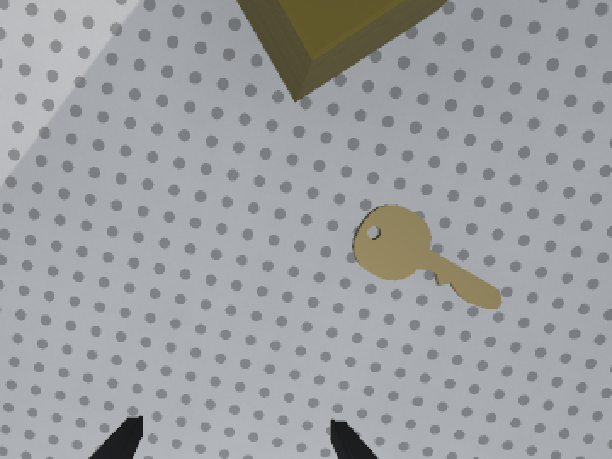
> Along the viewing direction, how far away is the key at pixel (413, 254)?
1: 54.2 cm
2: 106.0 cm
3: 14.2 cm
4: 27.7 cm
3
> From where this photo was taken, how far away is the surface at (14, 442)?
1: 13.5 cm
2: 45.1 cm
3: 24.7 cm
1
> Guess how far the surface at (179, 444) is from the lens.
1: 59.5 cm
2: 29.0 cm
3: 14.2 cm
3
